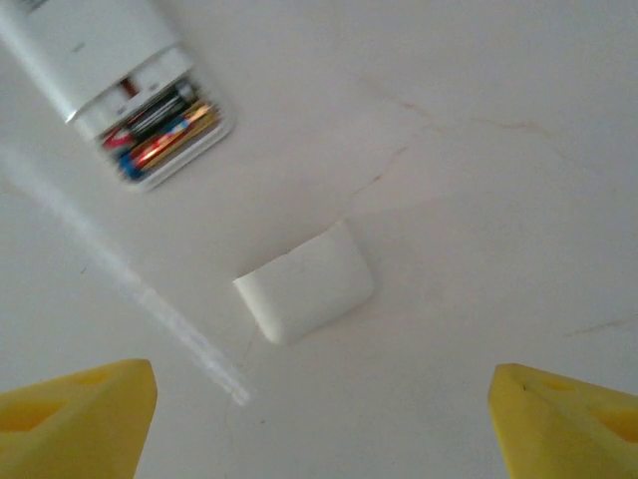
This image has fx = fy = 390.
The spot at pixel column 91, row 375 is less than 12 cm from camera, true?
yes
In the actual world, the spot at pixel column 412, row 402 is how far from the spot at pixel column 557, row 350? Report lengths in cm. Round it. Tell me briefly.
It comes to 8 cm.
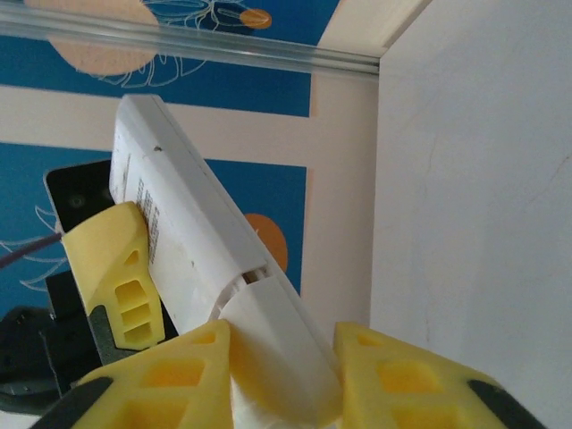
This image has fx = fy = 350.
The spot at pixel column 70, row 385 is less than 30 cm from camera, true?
yes
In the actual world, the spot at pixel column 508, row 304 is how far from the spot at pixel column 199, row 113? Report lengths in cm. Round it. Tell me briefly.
It comes to 63 cm.
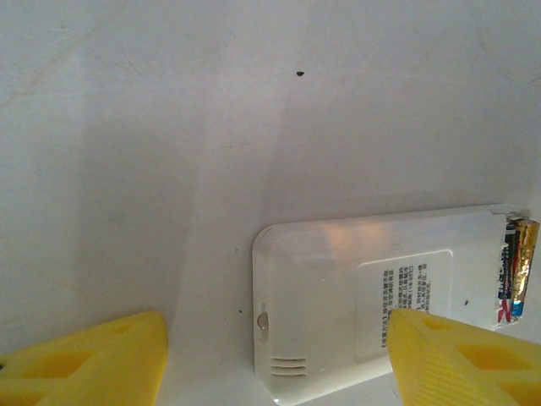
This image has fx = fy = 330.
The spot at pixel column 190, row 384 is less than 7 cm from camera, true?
no
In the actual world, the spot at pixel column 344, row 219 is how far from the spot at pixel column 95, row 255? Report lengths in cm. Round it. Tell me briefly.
It comes to 8 cm.
